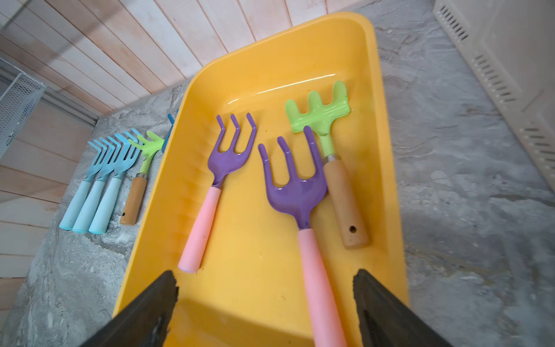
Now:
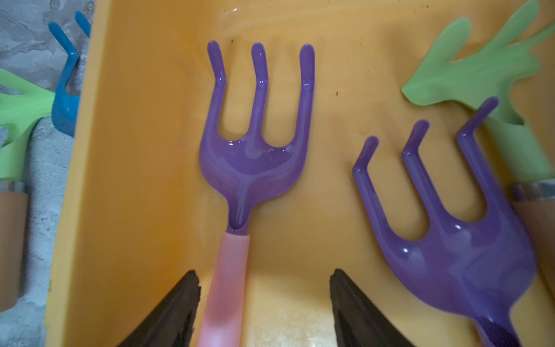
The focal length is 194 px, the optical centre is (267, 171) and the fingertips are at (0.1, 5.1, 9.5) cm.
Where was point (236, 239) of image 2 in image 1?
[212, 188]
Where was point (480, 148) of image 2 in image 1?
[317, 147]
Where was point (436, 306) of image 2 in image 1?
[281, 211]
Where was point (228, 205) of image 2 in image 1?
[214, 176]
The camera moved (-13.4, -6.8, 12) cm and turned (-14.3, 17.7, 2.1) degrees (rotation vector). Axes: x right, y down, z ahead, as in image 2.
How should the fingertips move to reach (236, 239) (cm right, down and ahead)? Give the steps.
Match in image 1: (212, 188)
Lens distortion: small
Corrected for the turn = (212, 188) rotated by (14.3, -17.7, -2.1) degrees = (137, 141)
Disparity in x = 137 - 236 = -99 px
Pixels from centre = 137 - 267 = -130 px
Depth = (focal length * move right - pixels from centre * move ahead) / disparity = (194 * (-13.4) - (-130) * 12) / (-99) = (-2599.6 - (-1560)) / (-99) = -1039.6 / (-99) = 10.5 cm
Right of the camera: about -1.7 cm
Down from the camera: about 3.4 cm
Offset = (right, down, depth) - fingertips = (-1.7, 3.4, 10.5) - (0.1, 5.1, 9.5) = (-1.8, -1.7, 1.0) cm
Would the fingertips close on that exact spot? no
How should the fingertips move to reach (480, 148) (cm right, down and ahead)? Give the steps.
Match in image 1: (317, 147)
Lens distortion: small
Corrected for the turn = (317, 147) rotated by (14.3, -17.7, -2.1) degrees = (255, 96)
Disparity in x = 255 - 480 = -225 px
Pixels from centre = 255 - 267 = -12 px
Depth = (focal length * move right - pixels from centre * move ahead) / disparity = (194 * (-13.4) - (-12) * 12) / (-225) = (-2599.6 - (-144)) / (-225) = -2455.6 / (-225) = 10.9 cm
Right of the camera = (x - centre x) * depth / focal length = (480 - 267) * 10.9 / 194 = 12.0 cm
Down from the camera = (y - centre y) * depth / focal length = (148 - 171) * 10.9 / 194 = -1.3 cm
Offset = (right, down, depth) - fingertips = (12.0, -1.3, 10.9) - (0.1, 5.1, 9.5) = (11.9, -6.4, 1.4) cm
Would the fingertips close on that exact spot? no
